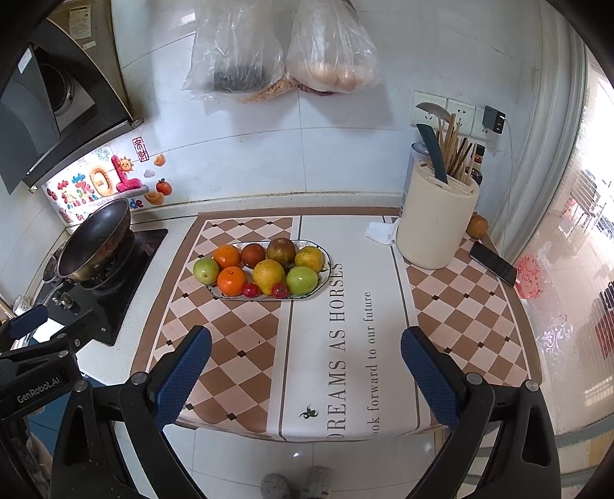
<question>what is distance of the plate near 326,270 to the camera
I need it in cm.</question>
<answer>Approximately 48.3 centimeters.</answer>
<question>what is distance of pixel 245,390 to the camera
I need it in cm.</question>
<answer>Approximately 35.1 centimeters.</answer>
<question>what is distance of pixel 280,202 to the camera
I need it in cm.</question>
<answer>Approximately 65.5 centimeters.</answer>
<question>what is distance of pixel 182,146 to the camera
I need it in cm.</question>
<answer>Approximately 52.3 centimeters.</answer>
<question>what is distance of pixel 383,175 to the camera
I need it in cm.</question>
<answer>Approximately 58.1 centimeters.</answer>
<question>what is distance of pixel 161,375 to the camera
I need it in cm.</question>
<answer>Approximately 7.1 centimeters.</answer>
